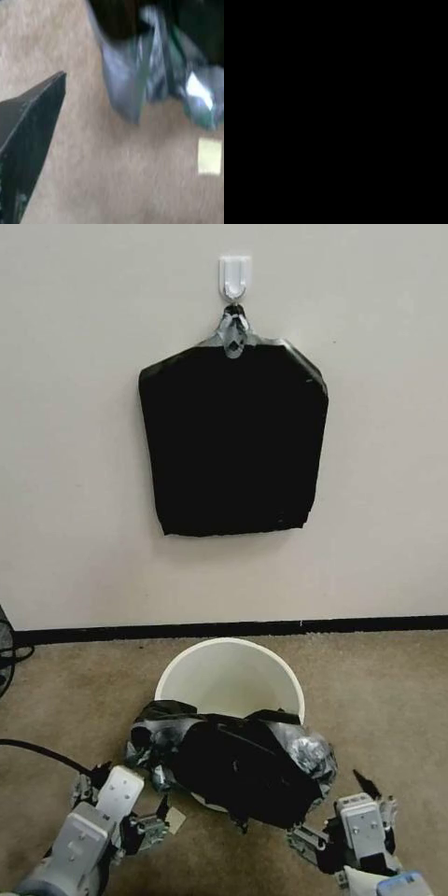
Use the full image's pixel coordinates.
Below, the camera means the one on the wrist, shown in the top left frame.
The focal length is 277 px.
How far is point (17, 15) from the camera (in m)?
0.611
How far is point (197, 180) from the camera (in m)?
0.422
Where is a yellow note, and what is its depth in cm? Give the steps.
Pixel: (210, 156)
Edges: (197, 156), (221, 157)
Apparent span = sqrt((221 - 197)^2 + (157 - 156)^2) = 24 px
Physical span: about 3.7 cm
Depth = focal length * physical span / apparent span = 277 * 3.7 / 24 = 42.7 cm
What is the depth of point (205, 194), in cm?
41.3
